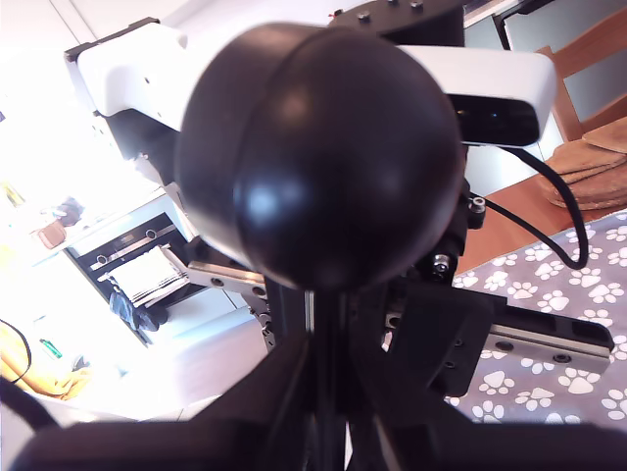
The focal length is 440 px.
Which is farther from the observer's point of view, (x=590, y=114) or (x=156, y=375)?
(x=156, y=375)

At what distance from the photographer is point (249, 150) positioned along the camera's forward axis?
0.075 meters

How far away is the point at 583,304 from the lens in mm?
468

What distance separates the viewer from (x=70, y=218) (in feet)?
8.907

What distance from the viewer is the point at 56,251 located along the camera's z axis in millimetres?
2614

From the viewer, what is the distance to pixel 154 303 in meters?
2.746

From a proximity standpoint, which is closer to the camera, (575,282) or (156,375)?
(575,282)

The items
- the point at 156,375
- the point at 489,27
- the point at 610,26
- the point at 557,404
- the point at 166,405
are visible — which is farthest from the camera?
the point at 156,375

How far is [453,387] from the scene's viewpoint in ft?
0.583

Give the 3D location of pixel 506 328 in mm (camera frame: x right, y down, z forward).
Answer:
(71, 34, 170)

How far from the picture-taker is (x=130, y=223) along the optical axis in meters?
2.542

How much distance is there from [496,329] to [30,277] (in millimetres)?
3245

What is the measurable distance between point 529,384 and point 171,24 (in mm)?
2498

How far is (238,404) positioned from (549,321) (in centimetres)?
13.6

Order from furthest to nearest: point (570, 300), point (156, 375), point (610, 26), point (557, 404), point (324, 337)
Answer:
point (156, 375) > point (610, 26) > point (570, 300) > point (557, 404) > point (324, 337)

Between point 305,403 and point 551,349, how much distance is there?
0.351 feet

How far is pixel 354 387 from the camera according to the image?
3.99 inches

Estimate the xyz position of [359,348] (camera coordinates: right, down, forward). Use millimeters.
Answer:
(9, 27, 107)

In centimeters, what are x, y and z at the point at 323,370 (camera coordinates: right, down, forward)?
(0.1, 3.1, 10.2)

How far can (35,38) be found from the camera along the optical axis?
2.331m

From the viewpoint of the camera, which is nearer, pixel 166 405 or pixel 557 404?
pixel 557 404

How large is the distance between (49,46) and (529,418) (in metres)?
2.794

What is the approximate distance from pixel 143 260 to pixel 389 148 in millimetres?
2755
